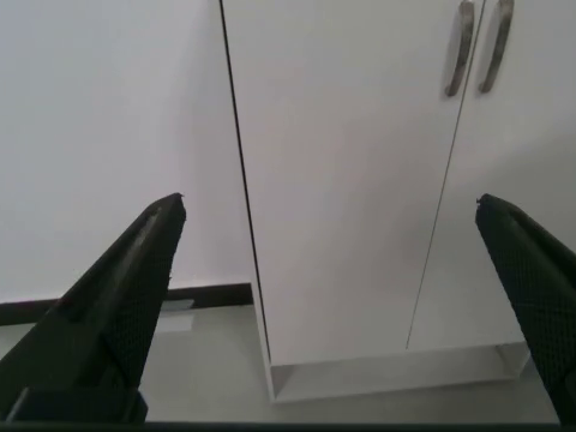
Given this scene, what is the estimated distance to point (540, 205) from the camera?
393mm

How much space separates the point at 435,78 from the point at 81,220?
1.702 feet

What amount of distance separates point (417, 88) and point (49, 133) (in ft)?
1.460

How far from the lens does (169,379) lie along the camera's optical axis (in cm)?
60.7

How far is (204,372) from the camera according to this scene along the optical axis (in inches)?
24.06

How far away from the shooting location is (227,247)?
629 mm

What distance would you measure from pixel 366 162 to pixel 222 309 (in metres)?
0.437

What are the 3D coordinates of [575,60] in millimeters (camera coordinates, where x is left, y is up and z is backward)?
(-228, 123, -300)

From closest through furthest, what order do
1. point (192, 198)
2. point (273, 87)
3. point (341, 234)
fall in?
point (273, 87), point (341, 234), point (192, 198)

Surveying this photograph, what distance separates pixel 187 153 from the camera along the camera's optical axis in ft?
1.714

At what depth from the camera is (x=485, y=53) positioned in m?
0.292

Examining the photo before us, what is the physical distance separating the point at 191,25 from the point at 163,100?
95mm

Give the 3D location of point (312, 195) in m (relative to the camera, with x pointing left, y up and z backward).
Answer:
(-0.023, 0.020, -0.366)

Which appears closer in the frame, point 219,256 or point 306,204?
point 306,204

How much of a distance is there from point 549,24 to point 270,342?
1.458 ft

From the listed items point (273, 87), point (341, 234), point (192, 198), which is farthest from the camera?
point (192, 198)

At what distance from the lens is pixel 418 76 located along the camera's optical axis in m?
0.298

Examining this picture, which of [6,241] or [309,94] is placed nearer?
[309,94]

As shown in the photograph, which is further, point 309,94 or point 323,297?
point 323,297

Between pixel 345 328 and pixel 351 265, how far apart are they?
119mm

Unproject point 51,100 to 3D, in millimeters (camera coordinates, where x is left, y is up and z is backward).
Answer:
(281, 137, -474)

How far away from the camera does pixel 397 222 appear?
1.296ft

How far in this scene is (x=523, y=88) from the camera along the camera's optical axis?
312 millimetres
